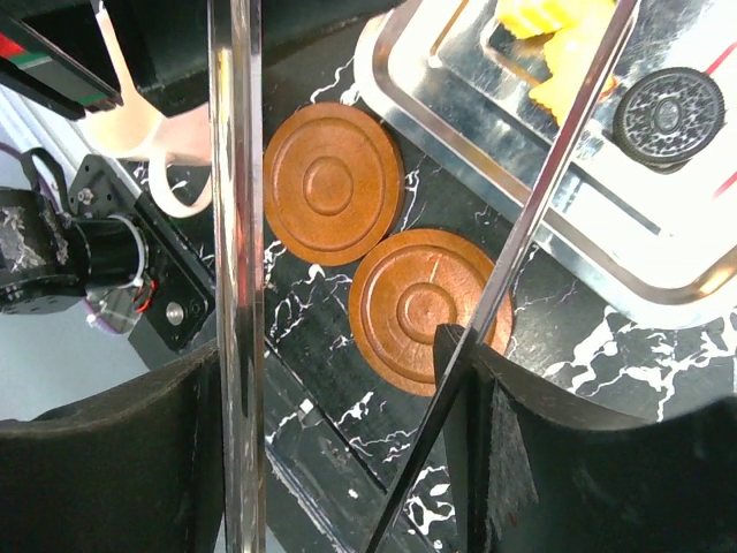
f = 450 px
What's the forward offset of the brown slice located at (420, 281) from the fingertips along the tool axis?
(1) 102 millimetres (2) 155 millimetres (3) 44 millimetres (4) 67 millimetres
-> 1
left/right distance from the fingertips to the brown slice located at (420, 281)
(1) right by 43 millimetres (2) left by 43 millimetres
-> 1
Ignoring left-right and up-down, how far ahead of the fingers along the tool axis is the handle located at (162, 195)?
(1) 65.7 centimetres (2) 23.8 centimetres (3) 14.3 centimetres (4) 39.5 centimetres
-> 3
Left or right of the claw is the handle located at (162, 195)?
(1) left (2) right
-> 1
